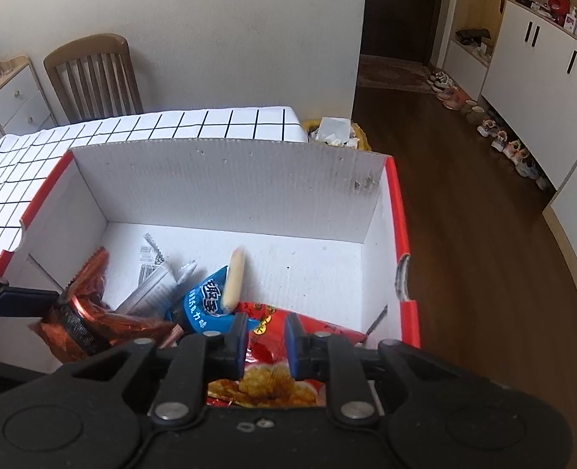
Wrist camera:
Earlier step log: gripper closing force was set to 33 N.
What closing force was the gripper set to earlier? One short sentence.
The gripper closing force was set to 33 N.
I need to know which of the point at 81,70 and the orange foil snack bag seen at 103,322 is farther from the camera.
the point at 81,70
In this picture, how far from the camera is the blue packet seen at 205,301? Round it. Spell it out.
twenty centimetres
I want to know how far the wooden chair seen at 95,77 is from the orange foil snack bag seen at 103,322. Round it. Spell it out.
one hundred fifteen centimetres
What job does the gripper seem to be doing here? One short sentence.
It seems to be picking up or placing snacks in an open container.
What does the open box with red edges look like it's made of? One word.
Cardboard
please estimate depth for the point at 45,299
Round it. Spell it out.
fourteen centimetres
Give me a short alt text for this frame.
Black gripper over a box of snacks
